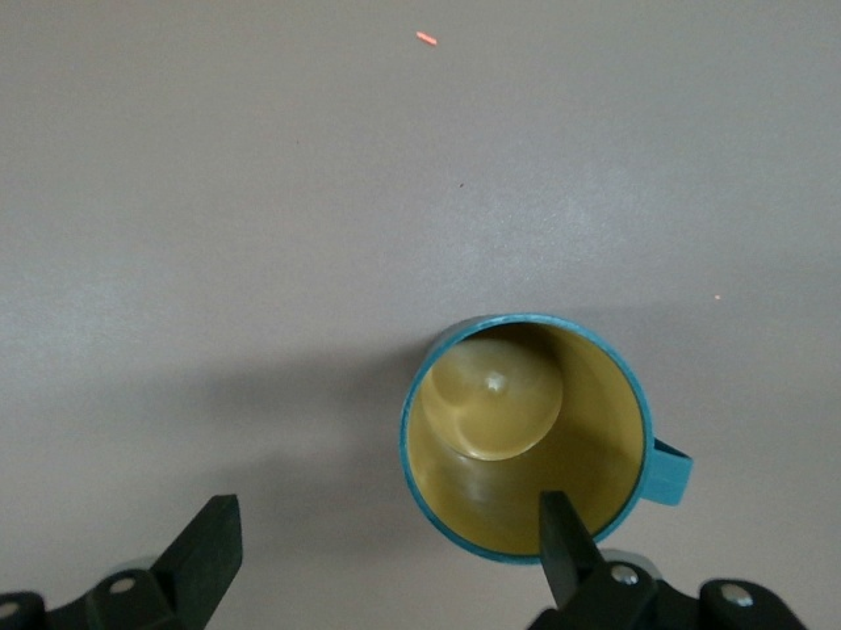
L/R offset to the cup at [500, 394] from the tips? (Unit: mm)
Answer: Right: 50mm.
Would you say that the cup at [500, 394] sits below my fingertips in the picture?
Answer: No.
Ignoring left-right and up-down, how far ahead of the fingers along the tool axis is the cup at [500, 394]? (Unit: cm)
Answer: Approx. 9.4cm.
